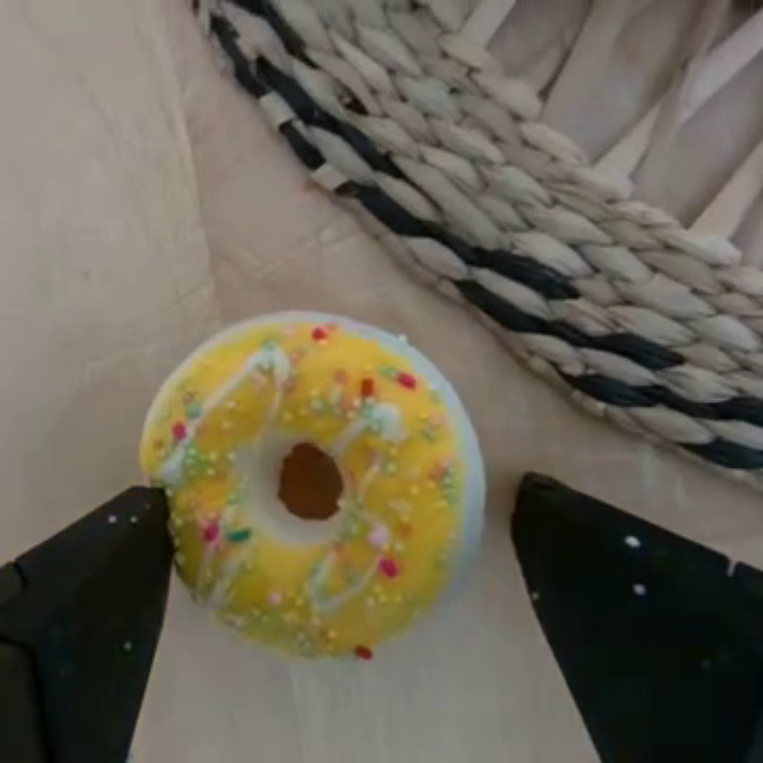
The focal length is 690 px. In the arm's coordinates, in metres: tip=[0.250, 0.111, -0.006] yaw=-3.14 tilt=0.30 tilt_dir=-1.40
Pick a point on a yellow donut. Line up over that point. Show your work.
Yellow donut: pixel (310, 486)
Where the gripper would land: (348, 502)
Offset right in the image ~ -0.005 m
Offset up in the image ~ 0.005 m
Image right, in the arm's axes = (cos(yaw), sin(yaw)) = (cos(-3.14), sin(-3.14)) = (-1.000, -0.002)
Image up, in the arm's axes = (-sin(yaw), cos(yaw)) = (0.002, -1.000)
Move = offset right * image right + offset up * image up = -0.005 * (-1.000, -0.002) + 0.005 * (0.002, -1.000) = (0.005, -0.005) m
Goal = tip + move = (0.250, 0.111) + (0.005, -0.005) = (0.255, 0.106) m
Distance to move = sqrt(0.005**2 + (-0.005)**2) = 0.007 m
Lined up before moving (within 0.02 m)? 0.007 < 0.02, so yes
